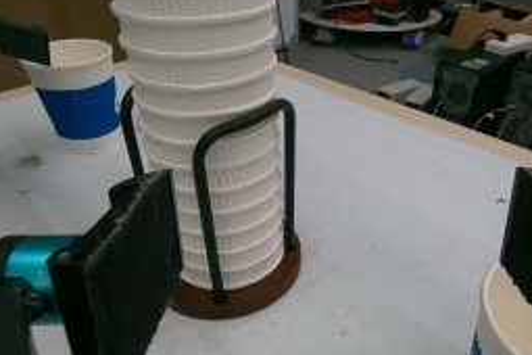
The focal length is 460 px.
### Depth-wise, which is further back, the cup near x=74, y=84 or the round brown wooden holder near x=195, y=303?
the cup

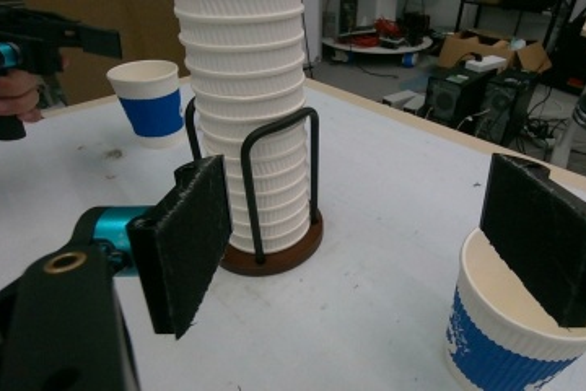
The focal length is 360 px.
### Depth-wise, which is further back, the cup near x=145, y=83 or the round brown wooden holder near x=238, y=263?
the cup

